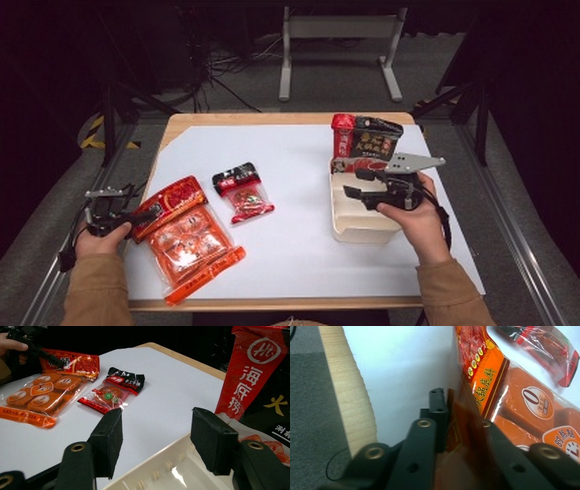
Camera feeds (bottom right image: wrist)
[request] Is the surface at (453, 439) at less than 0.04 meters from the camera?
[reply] no
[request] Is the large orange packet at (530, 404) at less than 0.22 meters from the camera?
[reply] yes
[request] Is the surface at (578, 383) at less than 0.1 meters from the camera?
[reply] no
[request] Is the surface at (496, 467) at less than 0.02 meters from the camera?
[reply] no
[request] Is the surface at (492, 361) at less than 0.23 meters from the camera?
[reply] yes
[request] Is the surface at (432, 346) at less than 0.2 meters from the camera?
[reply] yes
